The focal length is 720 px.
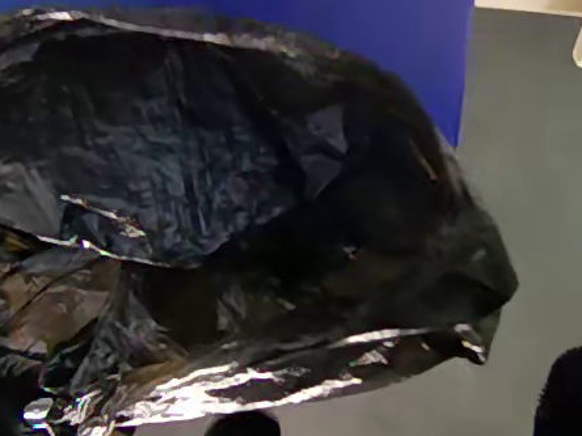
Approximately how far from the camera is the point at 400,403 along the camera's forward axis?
713 mm

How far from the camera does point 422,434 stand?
688mm

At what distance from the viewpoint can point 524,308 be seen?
2.032 feet

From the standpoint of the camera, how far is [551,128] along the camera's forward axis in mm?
609

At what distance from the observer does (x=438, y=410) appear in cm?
67.9

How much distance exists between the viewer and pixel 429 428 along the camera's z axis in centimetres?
68.4
